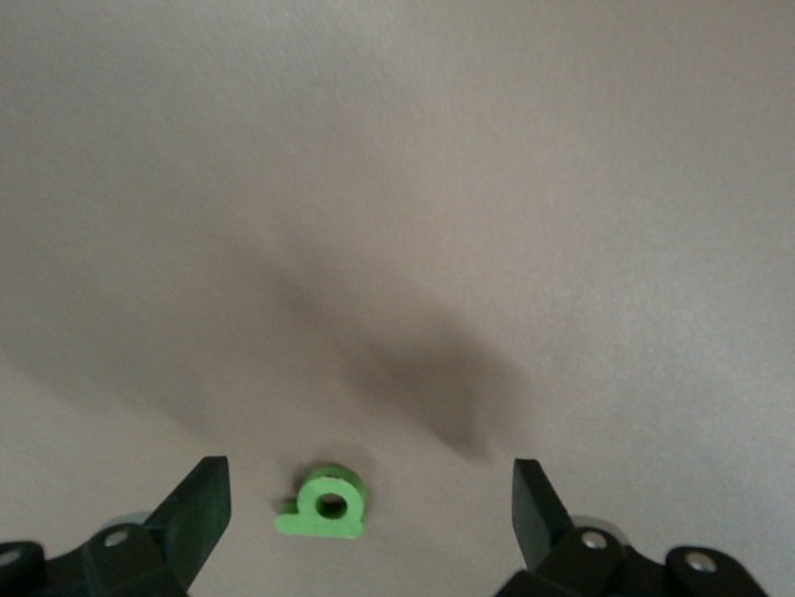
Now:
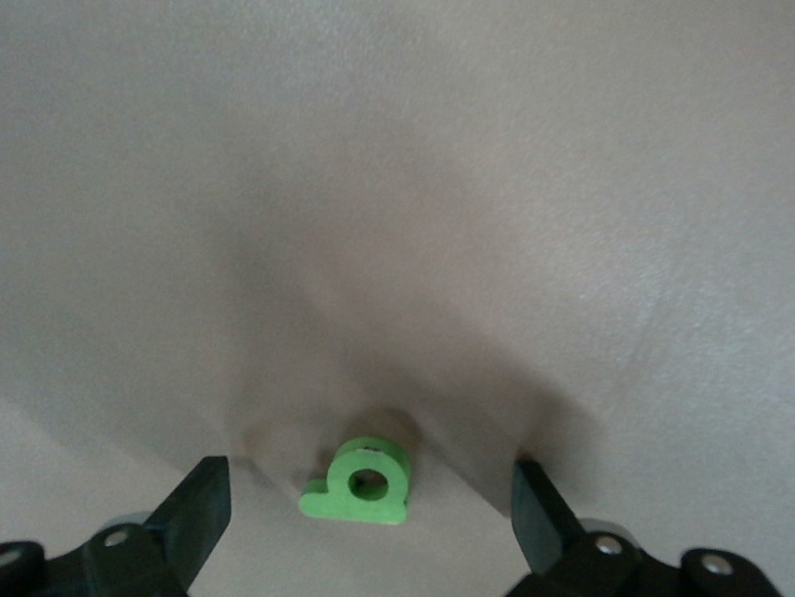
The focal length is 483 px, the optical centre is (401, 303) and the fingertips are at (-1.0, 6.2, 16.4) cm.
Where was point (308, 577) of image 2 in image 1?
[283, 585]
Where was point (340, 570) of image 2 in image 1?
[310, 578]
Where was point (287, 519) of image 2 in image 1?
[265, 535]
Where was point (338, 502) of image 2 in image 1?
[307, 521]
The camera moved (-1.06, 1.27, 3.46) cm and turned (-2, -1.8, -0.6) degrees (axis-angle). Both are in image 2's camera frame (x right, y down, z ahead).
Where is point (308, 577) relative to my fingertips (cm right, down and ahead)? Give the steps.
In image 1: (283, 585)
Lens distortion: small
Corrected for the turn = (283, 585) rotated by (2, 1.8, 0.6) degrees = (298, 560)
Parallax in y = 560 - 577 = -17 px
Pixels from centre = 560 - 303 = 257 px
Depth = (focal length * move down - pixels from centre * move ahead) / parallax = (483 * 1.27 - 257 * 3.46) / (-17) = (613.41 - 889.22) / (-17) = -275.81 / (-17) = 16.2 cm
Right of the camera = (x - centre x) * depth / focal length = (308 - 401) * 16.2 / 483 = -3.1 cm
Down from the camera = (y - centre y) * depth / focal length = (577 - 303) * 16.2 / 483 = 9.2 cm
Offset = (right, down, depth) - fingertips = (-3.1, 9.2, 16.2) - (-1.0, 6.2, 16.4) = (-2.1, 3.0, -0.2) cm
Would closing now pinch that exact spot? no
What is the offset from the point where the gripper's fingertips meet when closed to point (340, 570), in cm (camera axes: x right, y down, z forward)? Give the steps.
In image 1: (310, 578)
Lens distortion: small
Corrected for the turn = (310, 578) rotated by (2, 1.8, 0.6) degrees = (324, 554)
Parallax in x = 324 - 340 = -16 px
Pixels from centre = 324 - 401 = -77 px
Depth = (focal length * move right - pixels from centre * move ahead) / parallax = (483 * (-1.06) - (-77) * 3.46) / (-16) = (-511.98 - (-266.42)) / (-16) = -245.56 / (-16) = 15.3 cm
Right of the camera = (x - centre x) * depth / focal length = (340 - 401) * 15.3 / 483 = -1.9 cm
Down from the camera = (y - centre y) * depth / focal length = (570 - 303) * 15.3 / 483 = 8.5 cm
Offset = (right, down, depth) - fingertips = (-1.9, 8.5, 15.3) - (-1.0, 6.2, 16.4) = (-0.9, 2.3, -1.1) cm
Would closing now pinch that exact spot? no
